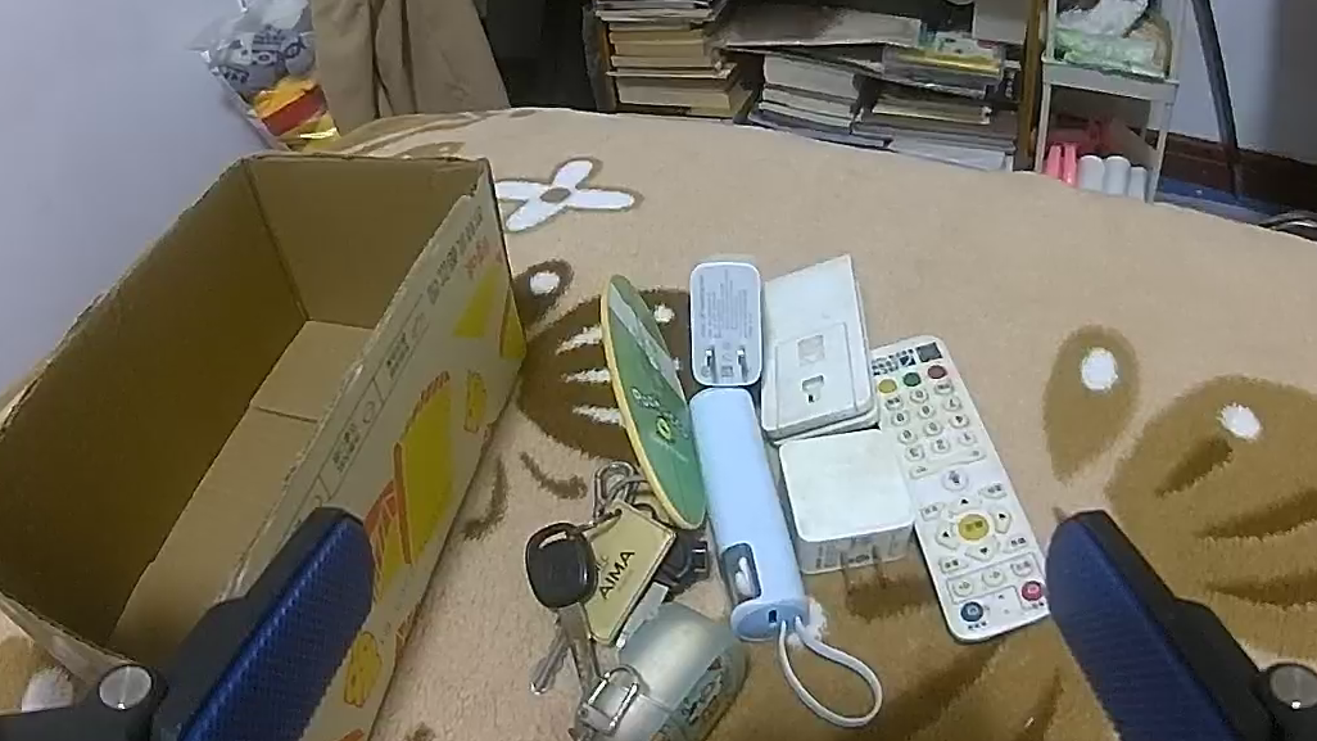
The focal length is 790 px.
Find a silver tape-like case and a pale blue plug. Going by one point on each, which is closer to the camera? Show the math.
Silver tape-like case: at (668, 686), depth ≈ 20.3 cm
Pale blue plug: at (725, 320), depth ≈ 32.3 cm
Comparison: 20.3 < 32.3
Closer: silver tape-like case
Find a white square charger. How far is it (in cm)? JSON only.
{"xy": [846, 498], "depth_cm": 28.5}
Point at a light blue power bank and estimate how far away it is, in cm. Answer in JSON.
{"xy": [745, 519], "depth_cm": 27.7}
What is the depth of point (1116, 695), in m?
0.08
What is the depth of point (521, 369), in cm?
38.1
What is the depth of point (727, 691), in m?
0.22
